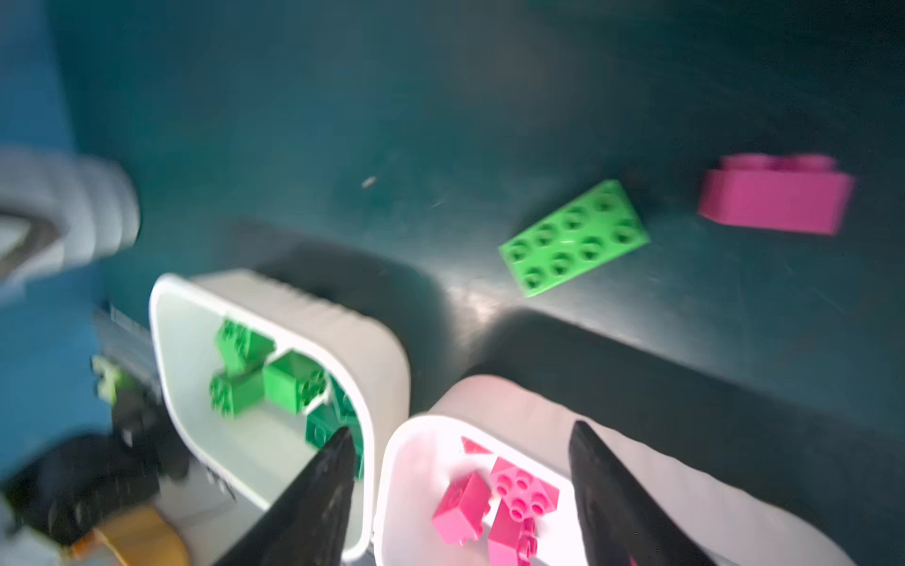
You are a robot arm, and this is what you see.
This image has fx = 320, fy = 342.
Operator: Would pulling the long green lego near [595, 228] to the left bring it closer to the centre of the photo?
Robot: yes
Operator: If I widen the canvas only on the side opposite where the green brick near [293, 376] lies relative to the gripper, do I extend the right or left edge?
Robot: right
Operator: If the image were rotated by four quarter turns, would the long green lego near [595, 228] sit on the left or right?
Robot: right
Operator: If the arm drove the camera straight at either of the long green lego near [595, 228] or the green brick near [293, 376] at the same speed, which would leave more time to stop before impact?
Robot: the green brick
